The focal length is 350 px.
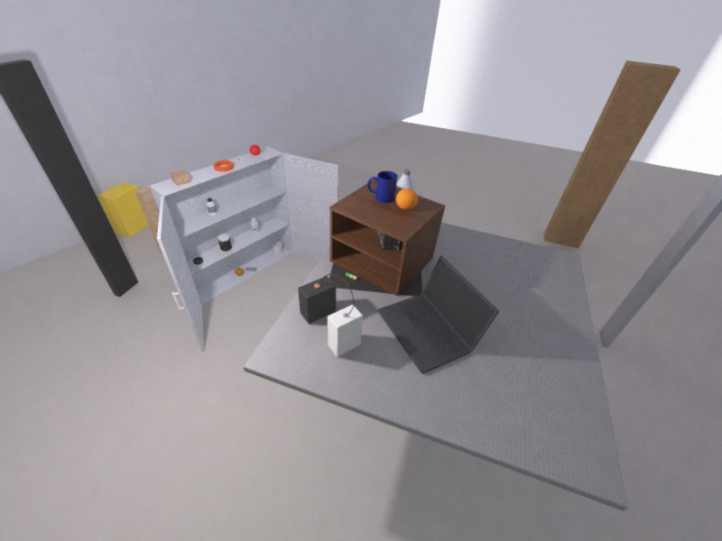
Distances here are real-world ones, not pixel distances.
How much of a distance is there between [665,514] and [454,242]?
160.4 centimetres

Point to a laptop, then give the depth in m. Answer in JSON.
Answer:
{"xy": [440, 318], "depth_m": 1.315}

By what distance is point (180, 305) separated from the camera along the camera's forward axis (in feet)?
8.114

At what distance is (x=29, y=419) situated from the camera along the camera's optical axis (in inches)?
71.99

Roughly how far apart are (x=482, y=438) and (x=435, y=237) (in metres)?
0.794

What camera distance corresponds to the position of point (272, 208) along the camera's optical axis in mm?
2775

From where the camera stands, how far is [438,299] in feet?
4.371

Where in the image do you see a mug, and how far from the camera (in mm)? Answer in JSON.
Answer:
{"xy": [384, 186], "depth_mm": 1370}

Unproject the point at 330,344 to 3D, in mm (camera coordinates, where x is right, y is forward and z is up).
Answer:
(-101, 1188, -249)

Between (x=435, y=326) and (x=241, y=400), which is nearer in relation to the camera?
(x=435, y=326)

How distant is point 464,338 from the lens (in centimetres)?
123.3

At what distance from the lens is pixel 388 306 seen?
135.0 cm

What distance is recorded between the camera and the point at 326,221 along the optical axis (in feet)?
8.622

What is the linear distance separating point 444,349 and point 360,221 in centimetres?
54.5

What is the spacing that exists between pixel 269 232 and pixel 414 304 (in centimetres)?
165.5

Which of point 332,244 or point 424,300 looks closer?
point 424,300

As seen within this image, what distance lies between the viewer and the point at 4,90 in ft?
5.308

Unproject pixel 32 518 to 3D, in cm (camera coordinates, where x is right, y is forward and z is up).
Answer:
(-140.6, 151.6, -106.2)

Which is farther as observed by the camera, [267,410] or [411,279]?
[267,410]
